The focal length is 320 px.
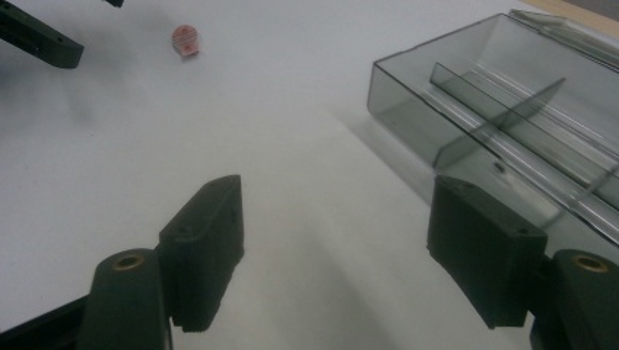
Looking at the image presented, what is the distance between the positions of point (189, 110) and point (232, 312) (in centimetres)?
15.2

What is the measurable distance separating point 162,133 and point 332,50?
0.159 meters

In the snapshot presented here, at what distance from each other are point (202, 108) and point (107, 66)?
105 mm

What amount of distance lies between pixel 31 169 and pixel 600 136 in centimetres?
36.5

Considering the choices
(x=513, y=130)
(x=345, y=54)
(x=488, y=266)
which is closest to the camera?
(x=488, y=266)

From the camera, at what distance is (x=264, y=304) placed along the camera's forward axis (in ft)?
0.486

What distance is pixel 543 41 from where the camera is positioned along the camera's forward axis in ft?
0.695

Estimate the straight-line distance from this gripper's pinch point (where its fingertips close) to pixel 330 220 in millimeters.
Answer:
65

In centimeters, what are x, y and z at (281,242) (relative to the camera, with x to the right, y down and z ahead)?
(-1.5, 3.6, 16.8)

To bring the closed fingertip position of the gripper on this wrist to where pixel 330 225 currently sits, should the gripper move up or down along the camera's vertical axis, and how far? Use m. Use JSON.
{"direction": "down", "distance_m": 0.021}

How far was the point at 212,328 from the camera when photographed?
141 mm

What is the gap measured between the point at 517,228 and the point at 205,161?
17.8cm

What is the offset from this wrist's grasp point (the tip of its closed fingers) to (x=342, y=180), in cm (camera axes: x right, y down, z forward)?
(1.1, -0.3, 7.9)

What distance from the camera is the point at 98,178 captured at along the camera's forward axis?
0.644ft

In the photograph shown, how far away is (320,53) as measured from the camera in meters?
0.277

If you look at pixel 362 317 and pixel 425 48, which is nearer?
pixel 362 317

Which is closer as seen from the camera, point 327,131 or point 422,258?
point 422,258

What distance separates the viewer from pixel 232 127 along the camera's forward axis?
0.728ft

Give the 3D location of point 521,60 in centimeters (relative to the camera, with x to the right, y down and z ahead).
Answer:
(15.4, -8.3, 22.8)

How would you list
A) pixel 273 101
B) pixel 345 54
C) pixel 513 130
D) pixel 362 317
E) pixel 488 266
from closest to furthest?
1. pixel 488 266
2. pixel 362 317
3. pixel 513 130
4. pixel 273 101
5. pixel 345 54

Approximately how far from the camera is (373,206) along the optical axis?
17.9cm

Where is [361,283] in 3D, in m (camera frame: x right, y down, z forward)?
(0.025, 0.053, 0.153)

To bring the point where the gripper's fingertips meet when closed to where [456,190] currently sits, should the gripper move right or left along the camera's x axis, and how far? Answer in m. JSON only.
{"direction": "right", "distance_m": 0.031}

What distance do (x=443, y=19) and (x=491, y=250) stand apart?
0.313 m

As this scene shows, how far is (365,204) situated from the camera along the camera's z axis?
180 millimetres

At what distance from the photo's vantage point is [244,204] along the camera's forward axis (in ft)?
0.598
